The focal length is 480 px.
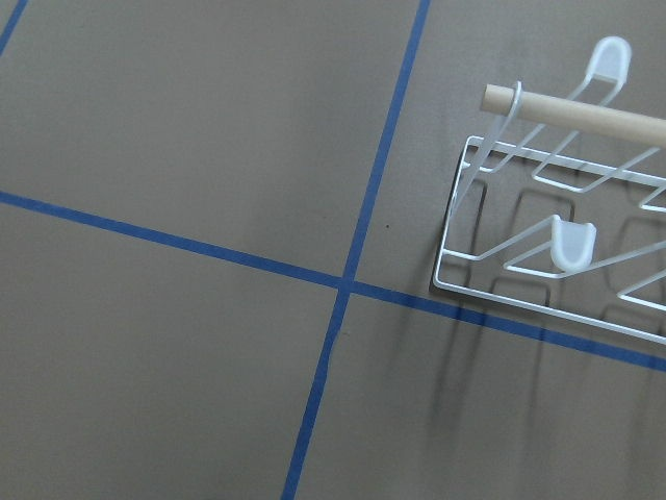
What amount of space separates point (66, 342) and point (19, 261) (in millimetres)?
86

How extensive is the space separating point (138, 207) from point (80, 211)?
53 millimetres

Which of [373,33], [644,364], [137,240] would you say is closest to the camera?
[644,364]

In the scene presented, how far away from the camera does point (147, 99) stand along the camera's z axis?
0.450 m

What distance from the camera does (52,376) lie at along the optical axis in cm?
38.8

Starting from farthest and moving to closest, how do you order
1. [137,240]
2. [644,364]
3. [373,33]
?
[373,33]
[137,240]
[644,364]

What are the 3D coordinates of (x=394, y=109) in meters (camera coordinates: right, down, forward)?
(0.054, -0.124, 0.431)

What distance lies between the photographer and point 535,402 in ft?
1.185

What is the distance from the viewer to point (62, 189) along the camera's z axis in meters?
0.432

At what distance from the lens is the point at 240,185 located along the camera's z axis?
1.384ft

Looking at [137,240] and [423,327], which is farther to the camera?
[137,240]

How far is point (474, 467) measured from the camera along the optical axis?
352 mm

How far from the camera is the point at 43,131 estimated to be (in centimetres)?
44.8

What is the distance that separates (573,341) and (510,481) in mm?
115

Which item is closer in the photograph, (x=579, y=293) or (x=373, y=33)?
(x=579, y=293)

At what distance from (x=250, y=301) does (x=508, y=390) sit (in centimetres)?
21.3

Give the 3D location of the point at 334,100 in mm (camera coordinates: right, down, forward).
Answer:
(0, -134, 438)

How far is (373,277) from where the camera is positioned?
39.3 cm

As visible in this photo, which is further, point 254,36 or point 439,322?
point 254,36

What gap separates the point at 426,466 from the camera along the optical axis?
1.162 feet

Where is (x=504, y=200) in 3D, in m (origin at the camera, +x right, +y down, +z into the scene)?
(0.142, -0.040, 0.401)

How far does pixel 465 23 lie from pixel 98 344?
432mm

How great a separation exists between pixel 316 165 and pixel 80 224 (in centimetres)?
21.3
